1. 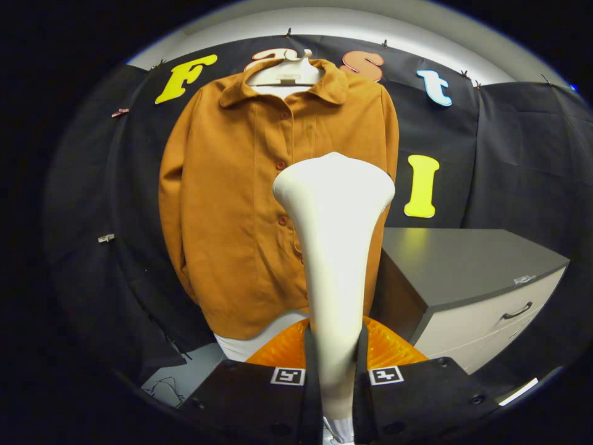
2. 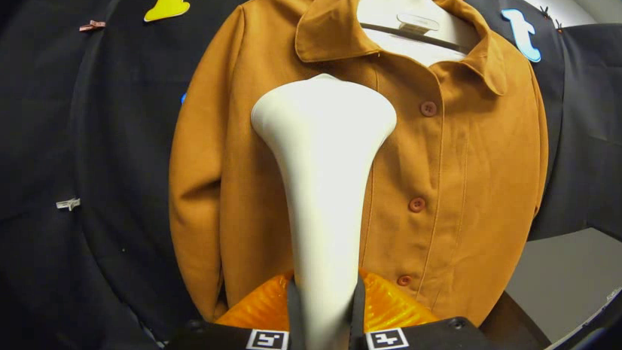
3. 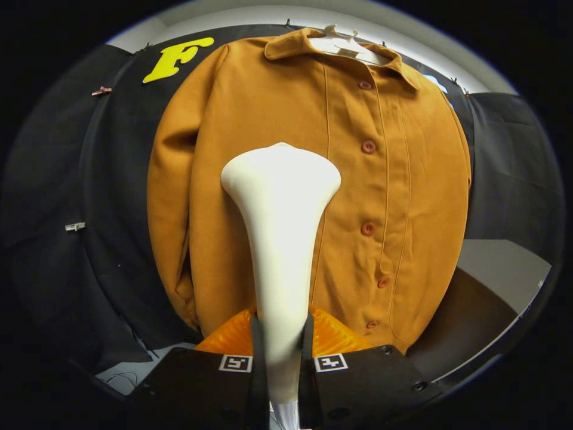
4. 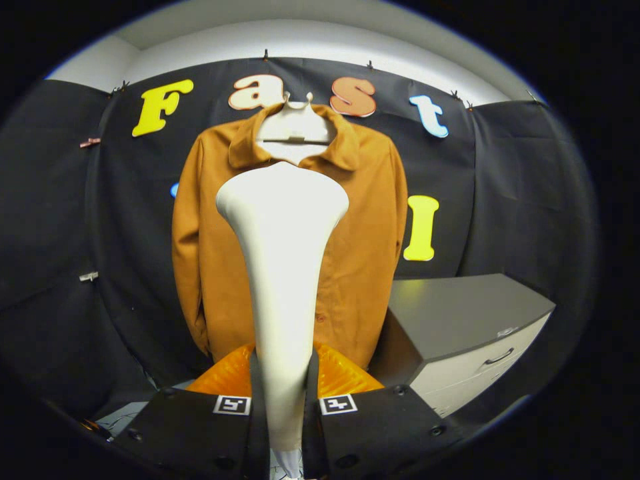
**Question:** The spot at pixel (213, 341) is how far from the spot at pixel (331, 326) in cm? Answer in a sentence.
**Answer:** As the crow flies, the spot at pixel (331, 326) to the spot at pixel (213, 341) is 24.5 centimeters.

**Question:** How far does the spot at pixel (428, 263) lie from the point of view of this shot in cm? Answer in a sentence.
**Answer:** The depth of the spot at pixel (428, 263) is 91.6 centimeters.

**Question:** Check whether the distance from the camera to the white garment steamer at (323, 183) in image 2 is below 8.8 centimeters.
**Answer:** no

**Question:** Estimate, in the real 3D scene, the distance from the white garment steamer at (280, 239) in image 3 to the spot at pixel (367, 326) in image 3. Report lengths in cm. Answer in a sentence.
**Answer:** The segment joining the white garment steamer at (280, 239) in image 3 and the spot at pixel (367, 326) in image 3 has a length of 20.3 centimeters.

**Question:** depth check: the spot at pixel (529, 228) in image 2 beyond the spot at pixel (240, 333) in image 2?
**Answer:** yes

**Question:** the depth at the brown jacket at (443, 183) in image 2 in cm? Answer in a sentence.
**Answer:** Relative to the camera, the brown jacket at (443, 183) in image 2 sits at a depth of 20.7 centimeters.

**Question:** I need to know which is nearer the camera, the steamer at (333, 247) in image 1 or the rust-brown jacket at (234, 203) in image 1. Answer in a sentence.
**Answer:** In the depth comparison of the steamer at (333, 247) in image 1 and the rust-brown jacket at (234, 203) in image 1, the closer one is the steamer.

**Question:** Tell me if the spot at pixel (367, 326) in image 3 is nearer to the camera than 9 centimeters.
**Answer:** no

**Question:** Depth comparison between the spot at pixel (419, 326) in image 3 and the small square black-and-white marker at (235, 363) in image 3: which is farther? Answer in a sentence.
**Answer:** Measured from the camera, the farther of the spot at pixel (419, 326) in image 3 and the small square black-and-white marker at (235, 363) in image 3 is the spot at pixel (419, 326) in image 3.

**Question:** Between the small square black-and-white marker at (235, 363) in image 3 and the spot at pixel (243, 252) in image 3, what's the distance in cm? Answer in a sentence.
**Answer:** In the real scene, the small square black-and-white marker at (235, 363) in image 3 and the spot at pixel (243, 252) in image 3 are separated by 13.0 centimeters, point to point.

